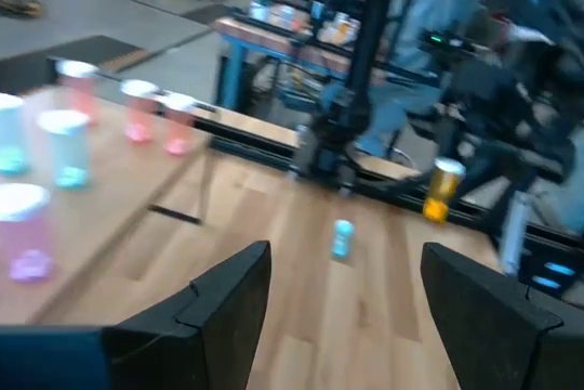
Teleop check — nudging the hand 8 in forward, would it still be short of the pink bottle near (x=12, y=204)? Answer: no
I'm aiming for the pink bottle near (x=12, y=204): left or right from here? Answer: left
